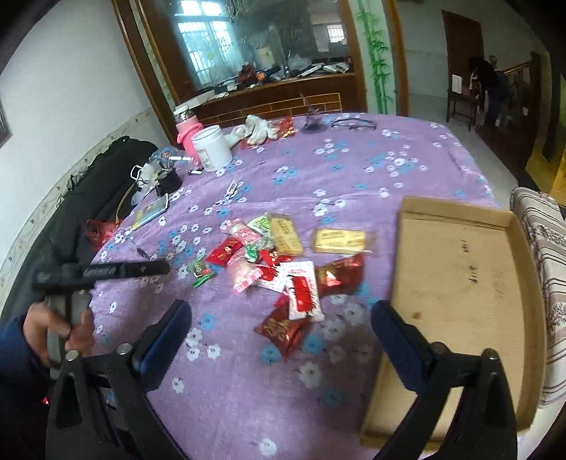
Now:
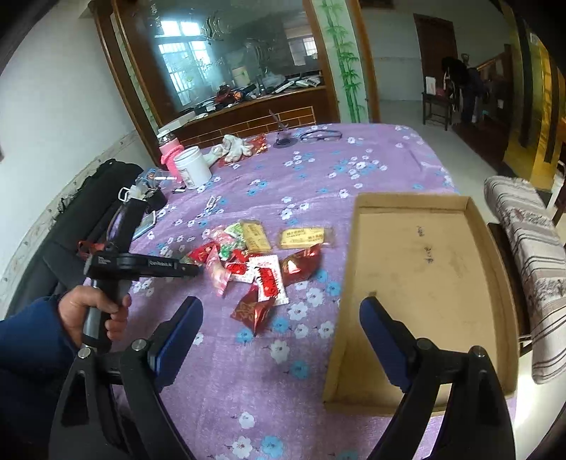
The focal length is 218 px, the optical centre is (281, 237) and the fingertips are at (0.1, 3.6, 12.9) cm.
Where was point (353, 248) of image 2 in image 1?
[397, 260]
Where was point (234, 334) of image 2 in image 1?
[258, 350]
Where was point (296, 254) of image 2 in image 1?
[336, 262]
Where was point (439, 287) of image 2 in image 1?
[480, 312]
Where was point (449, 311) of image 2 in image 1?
[487, 338]
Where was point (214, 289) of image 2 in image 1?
[234, 294]
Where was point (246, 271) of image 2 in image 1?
[275, 277]
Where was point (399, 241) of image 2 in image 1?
[444, 255]
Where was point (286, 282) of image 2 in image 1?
[322, 294]
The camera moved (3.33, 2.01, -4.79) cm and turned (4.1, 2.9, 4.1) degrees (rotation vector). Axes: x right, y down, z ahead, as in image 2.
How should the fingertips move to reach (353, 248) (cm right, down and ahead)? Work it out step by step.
Same point in image 1: (397, 260)
Lens distortion: too large to triangulate
Depth ≈ 28.6 cm
Right of the camera ≈ 9.9 cm
Down from the camera ≈ 1.5 cm
Offset = (right, down, depth) - fingertips = (9.9, 1.5, 28.6) - (0.1, 3.6, 12.9) = (9.8, -2.1, 15.7) cm
Between the fingers? no
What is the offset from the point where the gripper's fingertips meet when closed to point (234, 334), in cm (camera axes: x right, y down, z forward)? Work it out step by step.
Same point in image 1: (258, 350)
Lens distortion: too large to triangulate
Depth ≈ 25.8 cm
Right of the camera ≈ -6.0 cm
Down from the camera ≈ 12.5 cm
Offset = (right, down, depth) - fingertips = (-6.0, 12.5, 25.8) - (0.1, 3.6, 12.9) = (-6.1, 8.9, 12.9) cm
Between the fingers? no
